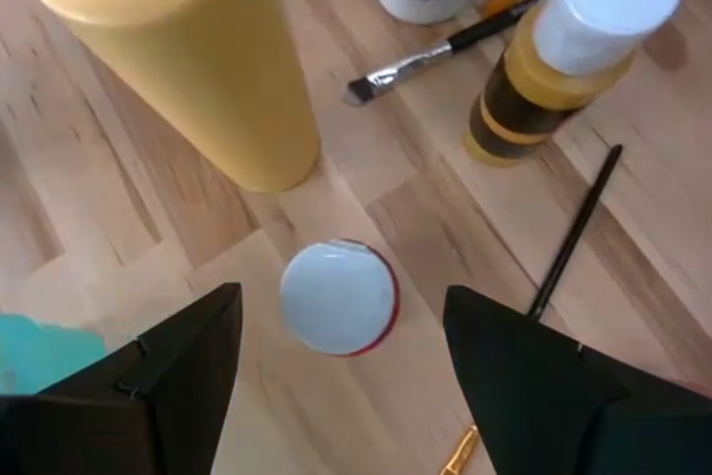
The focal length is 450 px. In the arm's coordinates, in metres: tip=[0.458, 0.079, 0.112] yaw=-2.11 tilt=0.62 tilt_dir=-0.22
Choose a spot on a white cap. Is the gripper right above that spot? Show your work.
White cap: pixel (337, 300)
Going straight down, the gripper lands at: (348, 314)
Error right in the image ~ 0.000 m
Error up in the image ~ 0.001 m
Image right, in the arm's axes = (cos(yaw), sin(yaw)) = (cos(-2.11), sin(-2.11)) = (-0.513, -0.858)
Image up, in the arm's axes = (-sin(yaw), cos(yaw)) = (0.858, -0.513)
Move = error right * image right + error up * image up = 0.000 * (-0.513, -0.858) + 0.001 * (0.858, -0.513) = (0.001, -0.001) m
New position = tip + move = (0.458, 0.079) + (0.001, -0.001) = (0.459, 0.078) m
Distance to move = sqrt(0.001**2 + (-0.001)**2) = 0.001 m
Lined up (within 0.02 m)? 0.001 < 0.02, so yes
